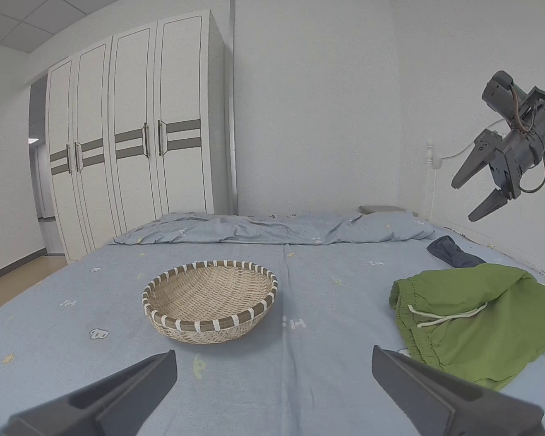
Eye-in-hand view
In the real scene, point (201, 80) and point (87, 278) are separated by 1.32 m, point to point.
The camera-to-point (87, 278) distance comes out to 0.57 m.
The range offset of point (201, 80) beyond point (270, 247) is 0.42 m.
